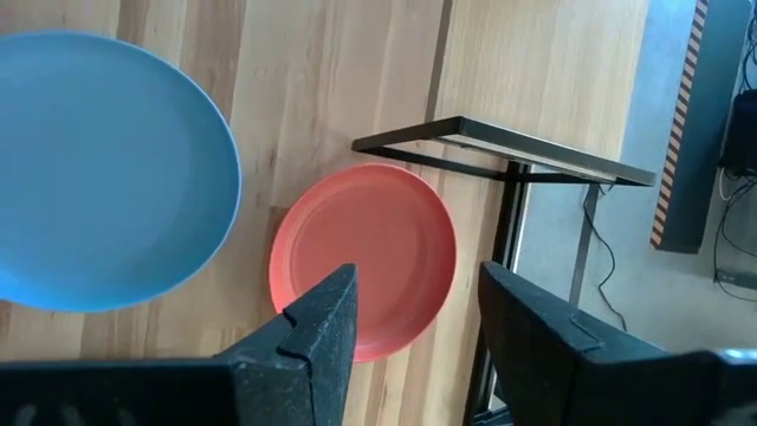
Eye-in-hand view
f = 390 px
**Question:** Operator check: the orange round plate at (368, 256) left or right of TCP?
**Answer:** left

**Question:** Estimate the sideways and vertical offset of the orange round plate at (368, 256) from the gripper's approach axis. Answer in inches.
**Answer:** left 1.1, then down 5.0

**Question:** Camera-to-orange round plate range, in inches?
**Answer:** 15.8

